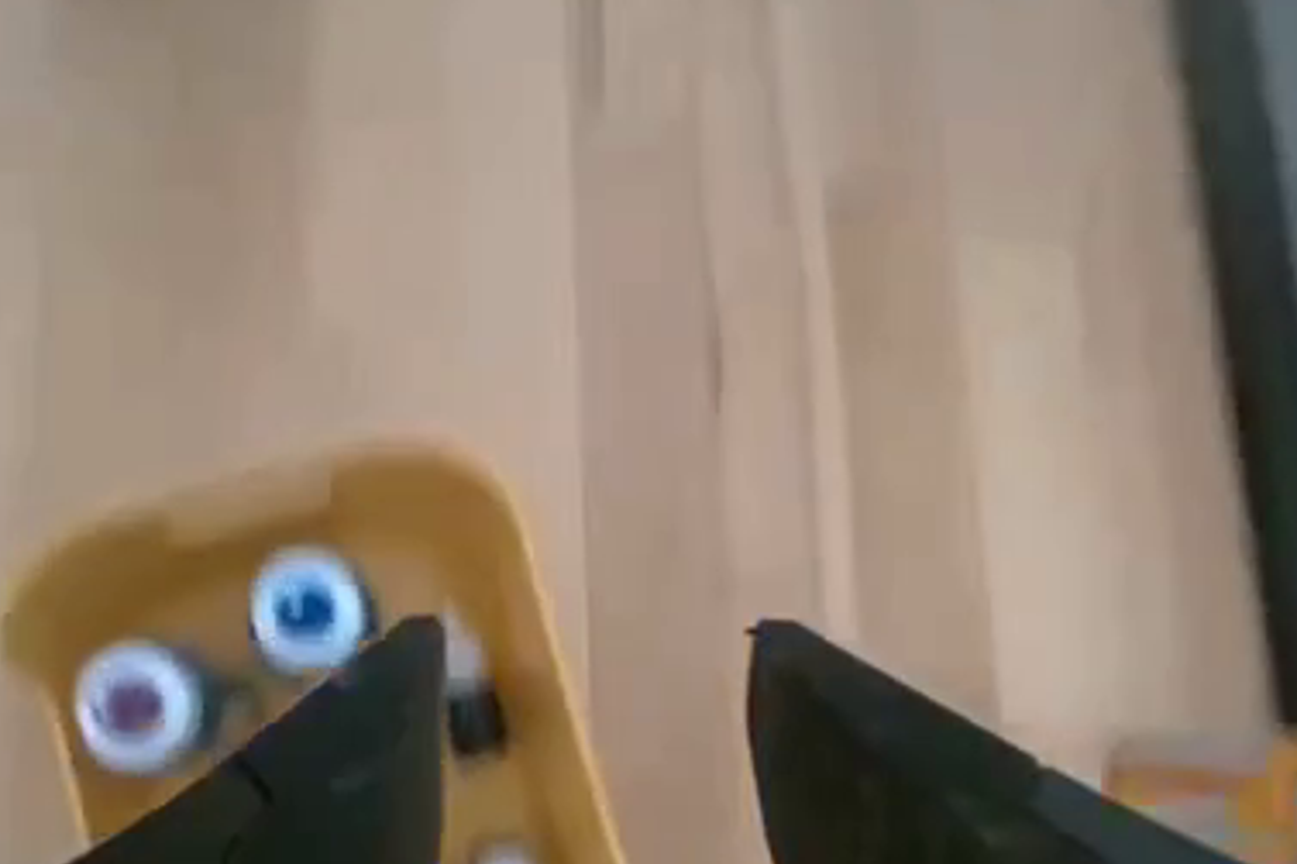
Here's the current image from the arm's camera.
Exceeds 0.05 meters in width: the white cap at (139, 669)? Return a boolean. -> False
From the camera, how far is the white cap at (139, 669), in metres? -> Around 0.266 meters
